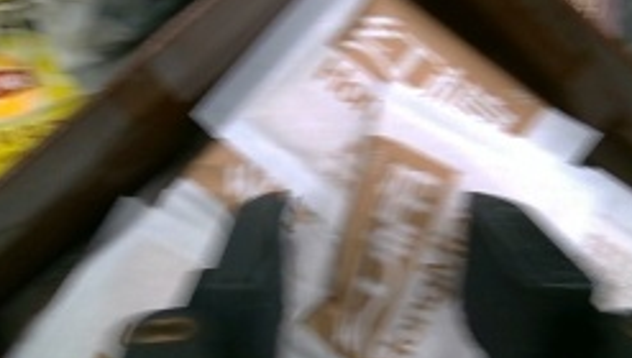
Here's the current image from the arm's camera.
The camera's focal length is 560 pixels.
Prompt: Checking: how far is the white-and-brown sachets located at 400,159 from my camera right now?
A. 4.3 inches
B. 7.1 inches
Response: A

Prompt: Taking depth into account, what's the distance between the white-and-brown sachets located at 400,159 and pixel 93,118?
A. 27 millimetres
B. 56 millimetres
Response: B

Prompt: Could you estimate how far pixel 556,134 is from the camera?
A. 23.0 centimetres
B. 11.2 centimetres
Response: B

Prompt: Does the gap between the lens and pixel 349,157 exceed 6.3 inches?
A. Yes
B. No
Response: B

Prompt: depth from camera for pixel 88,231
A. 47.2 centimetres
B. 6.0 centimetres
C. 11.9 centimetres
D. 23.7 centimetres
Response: C

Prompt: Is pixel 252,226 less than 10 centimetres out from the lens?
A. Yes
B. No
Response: A

